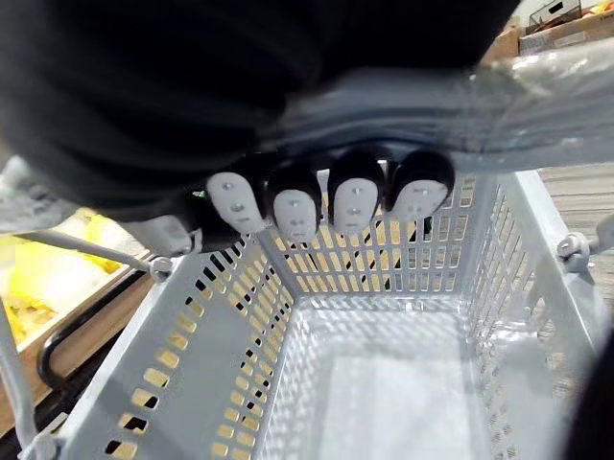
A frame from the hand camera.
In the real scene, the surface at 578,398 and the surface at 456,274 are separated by 0.244 metres, point to point.
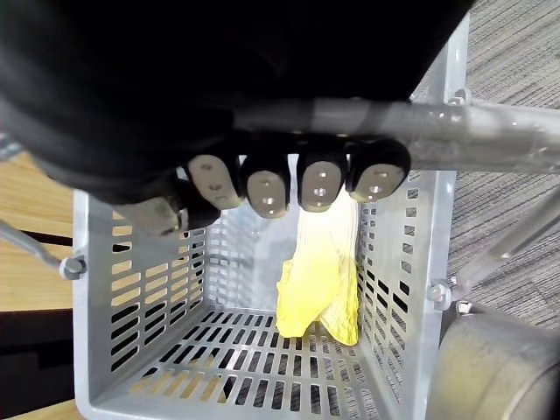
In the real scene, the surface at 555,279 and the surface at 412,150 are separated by 0.612 metres, point to point.
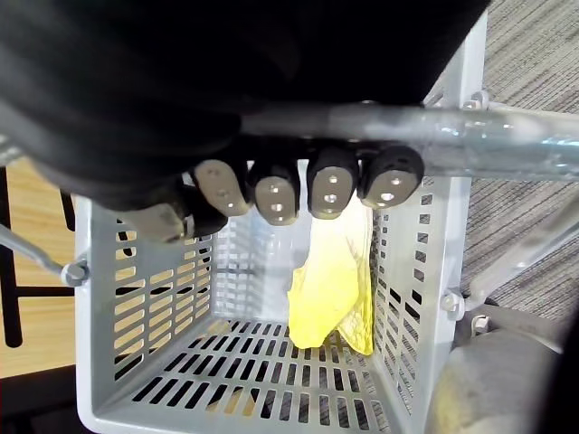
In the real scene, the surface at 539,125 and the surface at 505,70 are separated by 0.598 metres, point to point.
